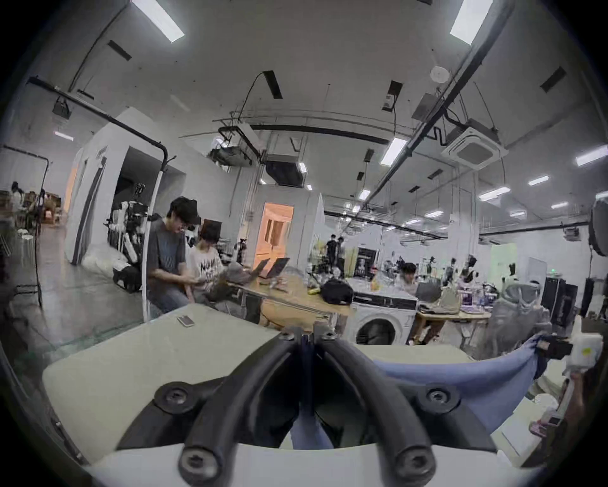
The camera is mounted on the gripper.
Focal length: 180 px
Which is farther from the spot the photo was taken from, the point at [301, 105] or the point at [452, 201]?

The point at [452, 201]

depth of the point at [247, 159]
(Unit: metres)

5.32 metres

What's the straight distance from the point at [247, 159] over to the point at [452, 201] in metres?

7.58 metres

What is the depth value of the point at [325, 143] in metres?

6.14 metres

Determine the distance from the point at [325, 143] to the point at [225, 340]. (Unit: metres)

6.99 metres

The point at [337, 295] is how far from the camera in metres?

1.29 metres

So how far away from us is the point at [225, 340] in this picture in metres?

0.77 metres

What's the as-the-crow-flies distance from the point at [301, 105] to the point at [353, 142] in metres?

2.42 metres

